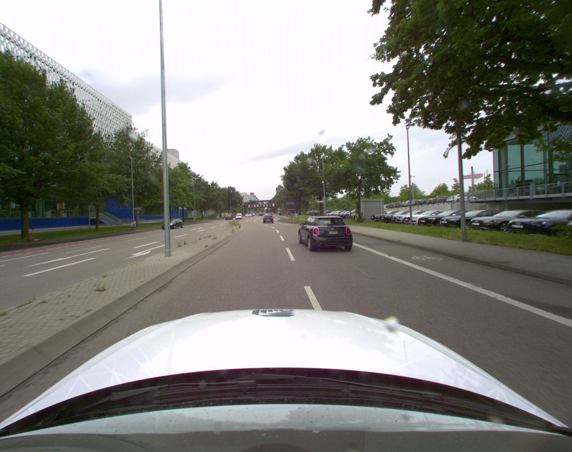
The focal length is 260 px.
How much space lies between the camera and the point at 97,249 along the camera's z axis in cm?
1395

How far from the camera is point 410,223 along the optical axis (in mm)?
21859

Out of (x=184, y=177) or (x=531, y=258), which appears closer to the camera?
(x=531, y=258)

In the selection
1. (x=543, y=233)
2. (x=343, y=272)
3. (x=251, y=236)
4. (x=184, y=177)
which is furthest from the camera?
(x=184, y=177)

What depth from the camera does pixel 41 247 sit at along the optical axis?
1756cm

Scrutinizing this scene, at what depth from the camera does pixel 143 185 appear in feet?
130

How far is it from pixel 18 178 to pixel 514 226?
115 ft

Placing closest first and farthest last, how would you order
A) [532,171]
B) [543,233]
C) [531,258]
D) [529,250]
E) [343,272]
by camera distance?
[343,272] → [531,258] → [529,250] → [543,233] → [532,171]

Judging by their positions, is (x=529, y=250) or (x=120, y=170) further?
(x=120, y=170)

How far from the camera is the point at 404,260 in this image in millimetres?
8243

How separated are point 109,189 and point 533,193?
47.8 meters

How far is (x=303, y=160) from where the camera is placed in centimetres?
4490

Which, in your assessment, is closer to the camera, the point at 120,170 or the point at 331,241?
the point at 331,241

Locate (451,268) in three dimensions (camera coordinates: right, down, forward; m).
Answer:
(4.25, 1.07, 7.01)

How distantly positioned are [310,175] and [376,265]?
37.6m

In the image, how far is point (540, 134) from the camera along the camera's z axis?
13034 mm

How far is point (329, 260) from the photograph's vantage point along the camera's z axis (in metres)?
8.18

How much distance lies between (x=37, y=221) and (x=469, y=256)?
54.5 m

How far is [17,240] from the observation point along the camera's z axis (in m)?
22.3

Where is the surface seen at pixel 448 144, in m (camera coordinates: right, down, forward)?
(7.98, -4.01, 13.06)

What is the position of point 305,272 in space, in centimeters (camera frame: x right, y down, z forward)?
(45, 115, 658)

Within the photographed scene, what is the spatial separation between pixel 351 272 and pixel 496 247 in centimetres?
626

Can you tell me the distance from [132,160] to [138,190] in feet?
32.5
